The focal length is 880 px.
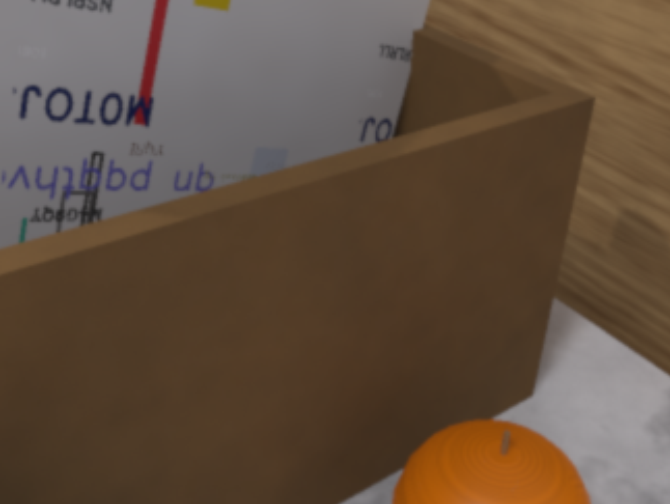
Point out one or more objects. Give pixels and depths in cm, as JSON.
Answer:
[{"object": "box", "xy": [21, 46], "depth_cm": 32.6}]

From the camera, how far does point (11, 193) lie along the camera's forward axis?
348 mm

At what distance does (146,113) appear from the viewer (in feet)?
1.209

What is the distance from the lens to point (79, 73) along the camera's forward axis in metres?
0.344

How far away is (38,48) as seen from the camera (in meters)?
0.330

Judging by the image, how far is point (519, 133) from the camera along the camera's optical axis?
1.165ft

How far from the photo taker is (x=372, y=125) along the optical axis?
0.450 meters

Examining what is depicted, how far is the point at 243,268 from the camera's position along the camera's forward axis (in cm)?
29.8

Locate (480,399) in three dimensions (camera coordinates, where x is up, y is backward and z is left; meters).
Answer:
(-0.073, -0.433, -0.072)

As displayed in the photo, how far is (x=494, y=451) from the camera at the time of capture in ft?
1.076
